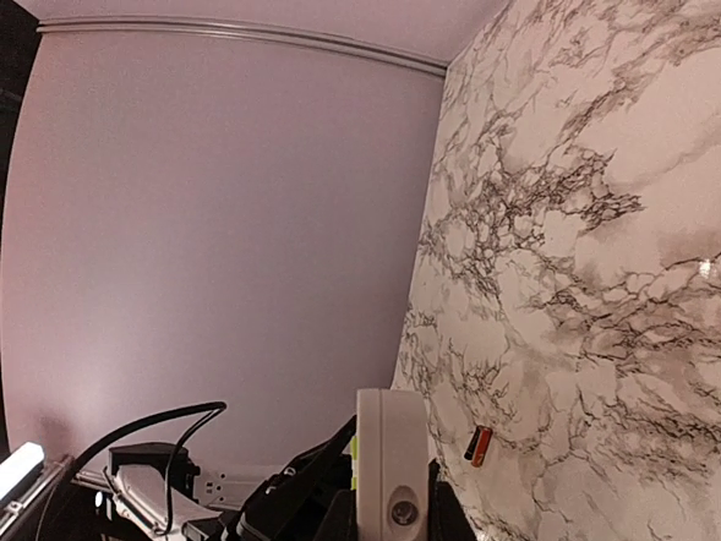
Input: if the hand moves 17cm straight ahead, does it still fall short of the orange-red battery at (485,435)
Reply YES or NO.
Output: YES
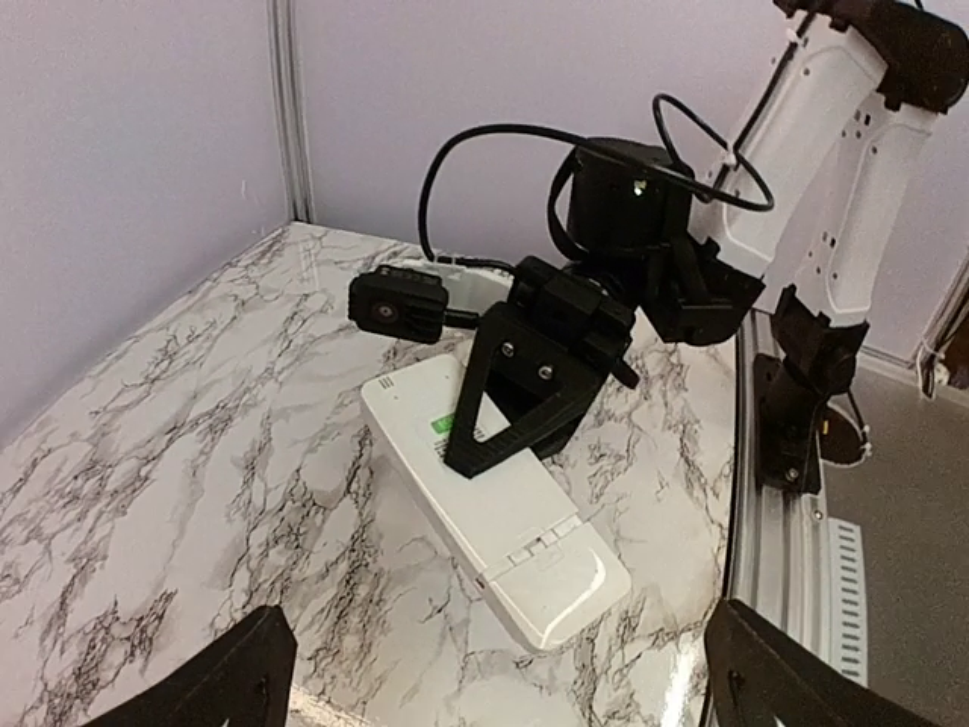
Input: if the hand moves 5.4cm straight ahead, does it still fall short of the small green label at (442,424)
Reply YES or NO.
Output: YES
